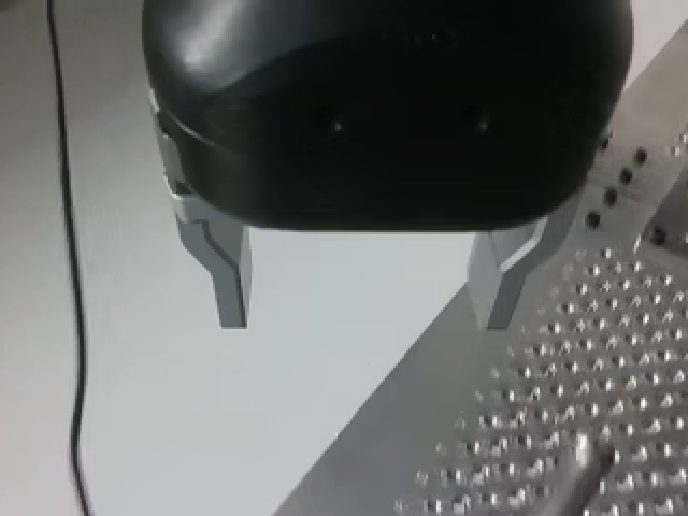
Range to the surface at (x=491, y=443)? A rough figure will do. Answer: 35 centimetres.
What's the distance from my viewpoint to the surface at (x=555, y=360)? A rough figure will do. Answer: 39 centimetres.
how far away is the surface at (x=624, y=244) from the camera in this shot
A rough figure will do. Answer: 46 centimetres.
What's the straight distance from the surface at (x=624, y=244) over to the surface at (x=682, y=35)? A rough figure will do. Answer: 32 centimetres.
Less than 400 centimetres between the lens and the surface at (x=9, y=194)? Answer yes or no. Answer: Yes.
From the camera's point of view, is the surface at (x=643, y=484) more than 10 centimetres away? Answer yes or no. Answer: Yes.
